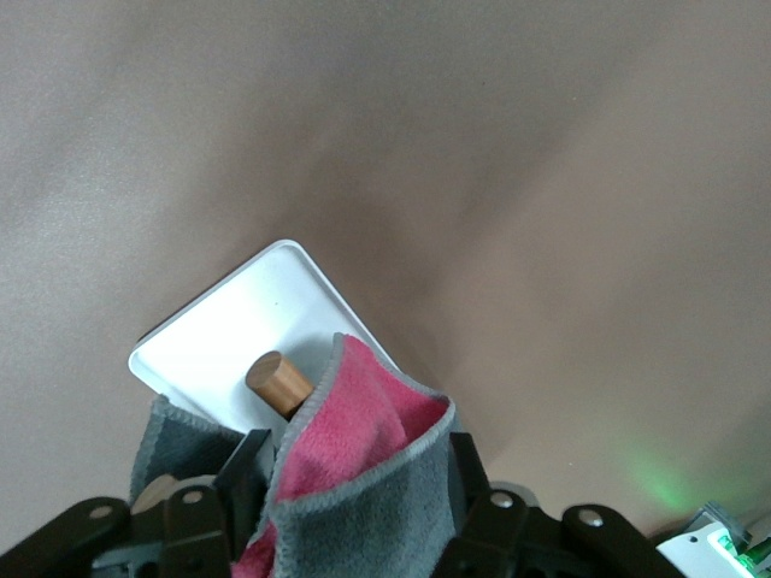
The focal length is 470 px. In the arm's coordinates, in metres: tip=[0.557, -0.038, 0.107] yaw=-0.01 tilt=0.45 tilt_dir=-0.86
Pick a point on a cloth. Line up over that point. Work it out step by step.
Cloth: at (362, 447)
Going straight down, the gripper lands at: (359, 470)
Gap right in the picture ≈ 0.003 m
Gap up in the picture ≈ 0.005 m
Picture right, in the arm's axes = (cos(yaw), sin(yaw)) = (cos(-0.01), sin(-0.01)) = (1.000, -0.010)
Picture up, in the arm's axes = (-sin(yaw), cos(yaw)) = (0.010, 1.000)
Move = gap right × picture right + gap up × picture up = 0.003 × (1.000, -0.010) + 0.005 × (0.010, 1.000) = (0.003, 0.005) m
Target = tip + move = (0.557, -0.038) + (0.003, 0.005) = (0.560, -0.033) m
Length of the move = √(0.003² + 0.005²) = 0.006 m
Already lined up (within 0.02 m)? 0.006 < 0.02, so yes
